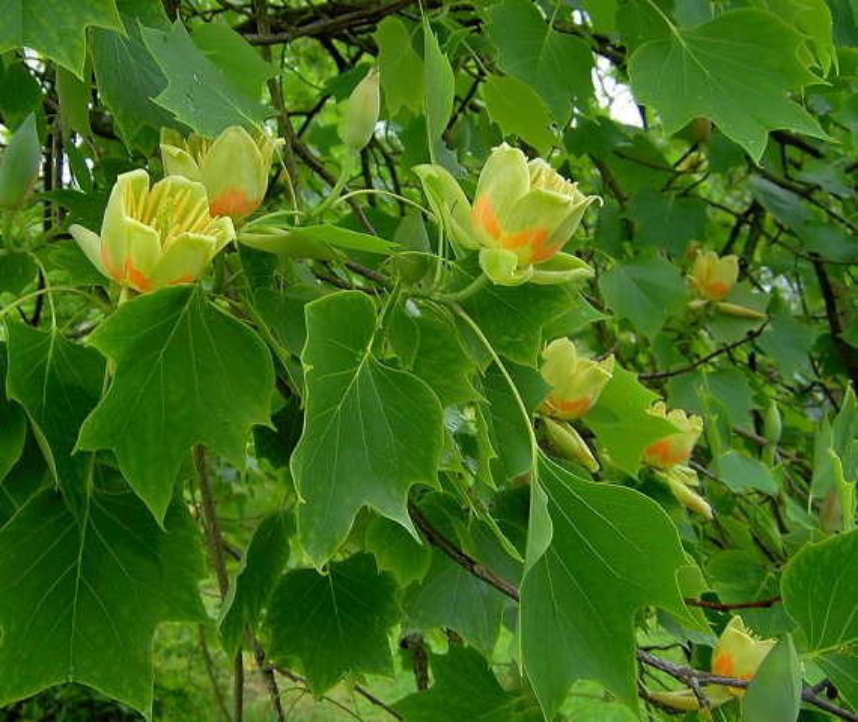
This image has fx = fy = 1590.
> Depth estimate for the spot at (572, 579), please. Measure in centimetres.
About 64.6 centimeters from the camera.
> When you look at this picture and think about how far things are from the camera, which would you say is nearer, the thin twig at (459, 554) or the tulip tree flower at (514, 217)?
The tulip tree flower, it seems.
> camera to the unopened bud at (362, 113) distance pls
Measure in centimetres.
Maybe 66.2 centimeters.
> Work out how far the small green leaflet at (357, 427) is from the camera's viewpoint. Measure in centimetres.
Around 61.6 centimeters.
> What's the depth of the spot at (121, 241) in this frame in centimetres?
The spot at (121, 241) sits about 57.9 centimeters away.
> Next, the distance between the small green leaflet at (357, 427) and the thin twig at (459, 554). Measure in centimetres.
They're about 15.5 centimeters apart.
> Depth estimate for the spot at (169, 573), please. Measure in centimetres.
Roughly 67.5 centimeters.
